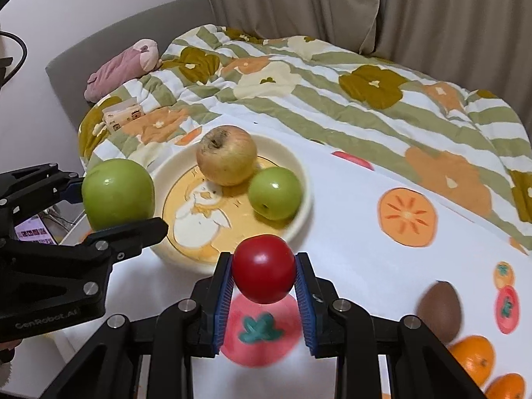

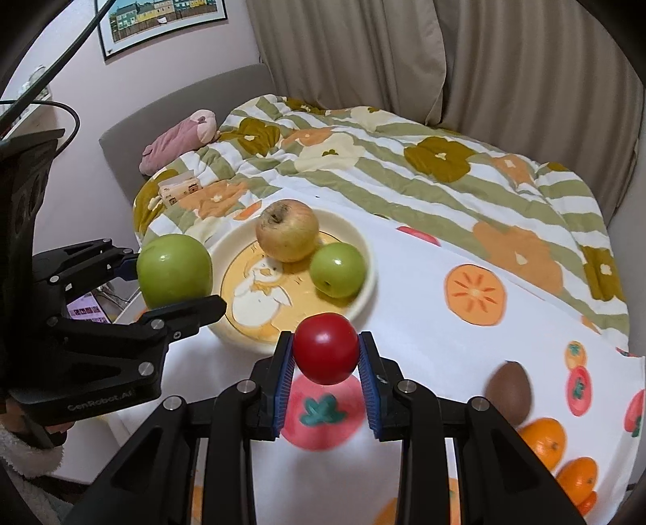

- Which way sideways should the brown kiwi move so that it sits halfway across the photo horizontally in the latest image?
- left
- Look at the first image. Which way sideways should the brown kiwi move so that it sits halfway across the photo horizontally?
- left
